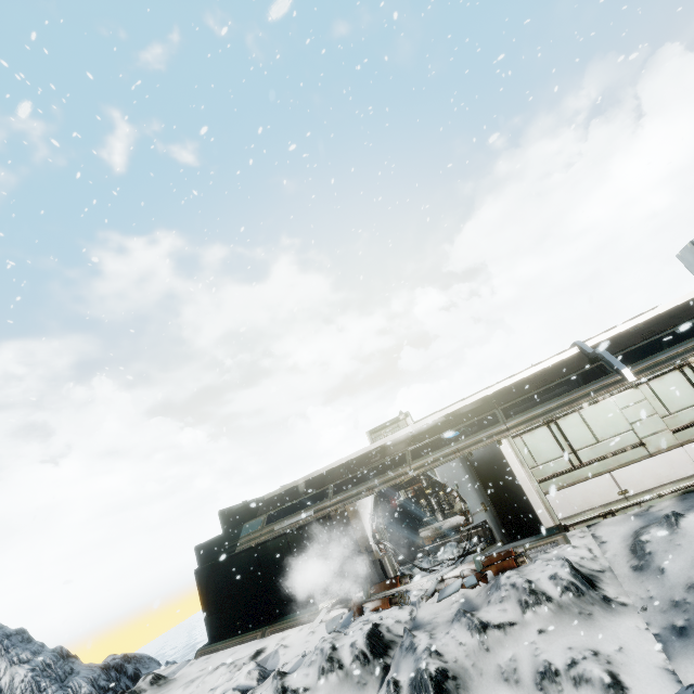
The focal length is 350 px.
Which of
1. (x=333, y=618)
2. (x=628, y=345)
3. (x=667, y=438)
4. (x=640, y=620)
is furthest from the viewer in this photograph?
(x=628, y=345)

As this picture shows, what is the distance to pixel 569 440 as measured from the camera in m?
10.2

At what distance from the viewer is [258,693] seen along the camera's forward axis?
862cm

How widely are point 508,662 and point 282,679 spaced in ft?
17.6

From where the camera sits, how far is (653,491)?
919 centimetres

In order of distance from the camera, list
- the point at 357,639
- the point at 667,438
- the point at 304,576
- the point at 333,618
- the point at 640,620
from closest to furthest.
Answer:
the point at 640,620 → the point at 357,639 → the point at 667,438 → the point at 333,618 → the point at 304,576

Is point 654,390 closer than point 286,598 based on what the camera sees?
Yes

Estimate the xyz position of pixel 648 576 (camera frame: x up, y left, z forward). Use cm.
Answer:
(-459, -605, 695)

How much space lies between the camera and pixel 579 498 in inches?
387

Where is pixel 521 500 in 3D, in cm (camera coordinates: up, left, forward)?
(-467, -529, 1055)

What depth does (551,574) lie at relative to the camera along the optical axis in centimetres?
745

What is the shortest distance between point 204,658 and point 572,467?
1474cm

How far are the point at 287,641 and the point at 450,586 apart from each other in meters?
5.90

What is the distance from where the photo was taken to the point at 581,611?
6707mm

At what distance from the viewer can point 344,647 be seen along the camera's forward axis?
8391mm

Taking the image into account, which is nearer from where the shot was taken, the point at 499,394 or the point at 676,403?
the point at 676,403

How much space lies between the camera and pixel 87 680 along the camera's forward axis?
41.5 ft

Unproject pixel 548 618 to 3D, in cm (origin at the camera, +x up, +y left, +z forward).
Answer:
(-533, -395, 681)

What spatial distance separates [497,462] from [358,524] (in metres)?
5.18

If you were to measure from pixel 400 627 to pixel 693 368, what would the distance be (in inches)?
407

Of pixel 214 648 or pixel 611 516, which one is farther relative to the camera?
pixel 214 648

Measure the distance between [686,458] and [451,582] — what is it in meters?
6.97

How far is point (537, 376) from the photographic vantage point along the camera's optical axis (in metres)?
13.1
